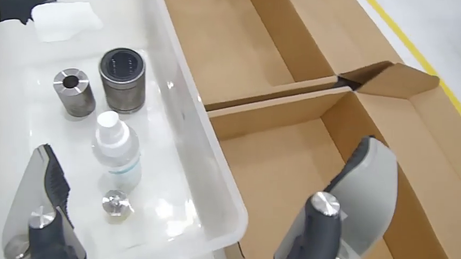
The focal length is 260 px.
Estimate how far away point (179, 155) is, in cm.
32.3
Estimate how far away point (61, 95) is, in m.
0.285
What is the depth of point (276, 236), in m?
0.295
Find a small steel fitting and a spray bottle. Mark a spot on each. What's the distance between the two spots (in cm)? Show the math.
Small steel fitting: pixel (115, 206), depth ≈ 24.4 cm
Spray bottle: pixel (117, 157), depth ≈ 21.4 cm
Offset across the image ≈ 5.2 cm
Depth offset = 24.4 − 21.4 = 3.0 cm
Straight-line distance = √(offset across the image² + depth offset²) = √(5.2² + 3.0²) = 6.0 cm
